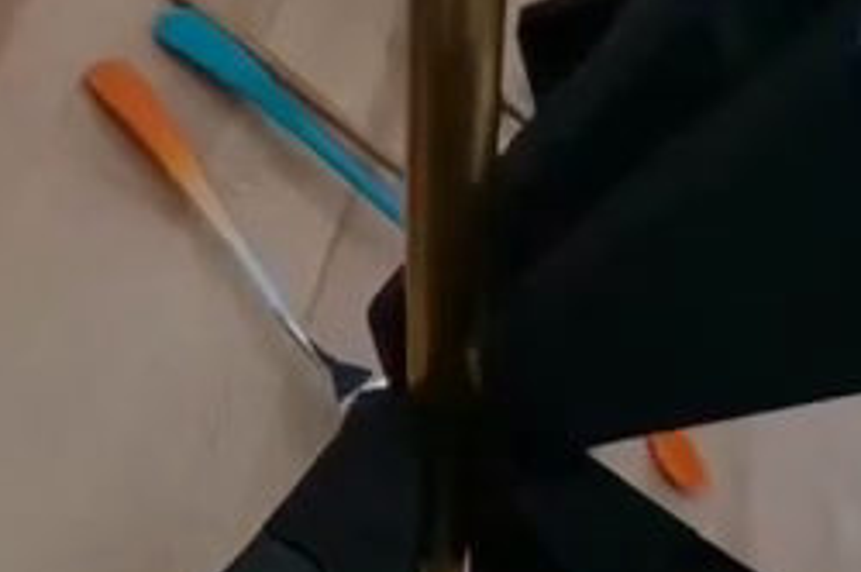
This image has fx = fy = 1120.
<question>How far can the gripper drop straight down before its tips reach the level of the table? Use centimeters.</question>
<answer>17.1 centimeters</answer>
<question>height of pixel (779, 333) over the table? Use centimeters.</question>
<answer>20.3 centimeters</answer>
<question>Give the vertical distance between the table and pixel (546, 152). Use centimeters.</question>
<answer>18.6 centimeters</answer>
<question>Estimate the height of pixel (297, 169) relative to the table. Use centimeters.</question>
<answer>0.0 centimeters</answer>
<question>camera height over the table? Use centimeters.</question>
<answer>25.1 centimeters</answer>
